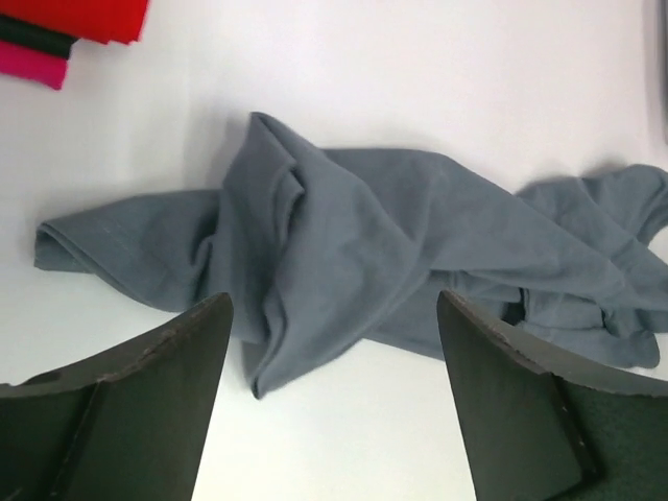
Determine the axial distance between the fingertips and the cloth at (19, 62). A rough figure will do.
Around 96 millimetres.
Am I to the right of the cloth at (19, 62), meaning I should slide left? Write 1 for yes and 0 for no.
1
